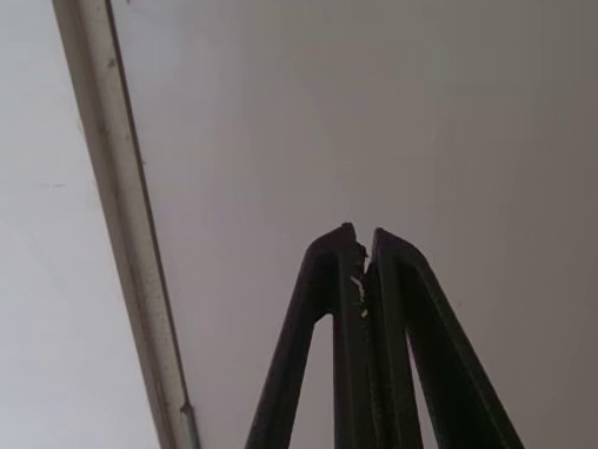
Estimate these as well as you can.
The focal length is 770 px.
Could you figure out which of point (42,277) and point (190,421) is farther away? point (190,421)
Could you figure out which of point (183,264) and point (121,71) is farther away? point (183,264)
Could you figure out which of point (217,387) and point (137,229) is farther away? point (217,387)
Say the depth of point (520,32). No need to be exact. 0.59 m
